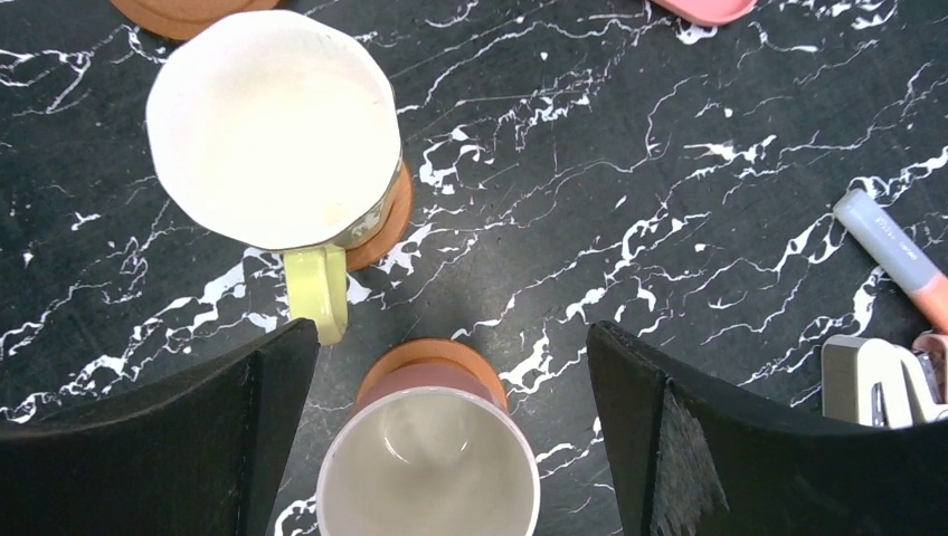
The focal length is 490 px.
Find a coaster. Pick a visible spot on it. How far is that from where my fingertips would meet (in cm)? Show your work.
Where the fingertips would meet: pixel (449, 330), depth ≈ 14.9 cm
Coaster: pixel (363, 256), depth ≈ 27.6 cm
Ahead = object depth - fingertip depth = 27.6 - 14.9 = 12.7 cm
Right of the fingertips ≈ -5.5 cm
Down from the fingertips ≈ -2.7 cm
Distance = √(ahead² + right² + down²) = √(12.7² + (-5.5)² + (-2.7)²) = 14.1 cm
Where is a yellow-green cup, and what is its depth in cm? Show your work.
Location: (274, 139)
Opposite edges: (219, 233), (380, 70)
Span in the image = √((380 - 219)² + (233 - 70)²) = 229 px
True span ≈ 7.8 cm
Distance = focal length × true span / span in the image = 490 × 7.8 / 229 = 16.7 cm
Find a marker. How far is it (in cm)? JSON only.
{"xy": [870, 226], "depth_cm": 30.7}
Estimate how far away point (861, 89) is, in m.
0.323
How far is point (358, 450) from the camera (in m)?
0.209
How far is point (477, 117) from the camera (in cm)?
29.3
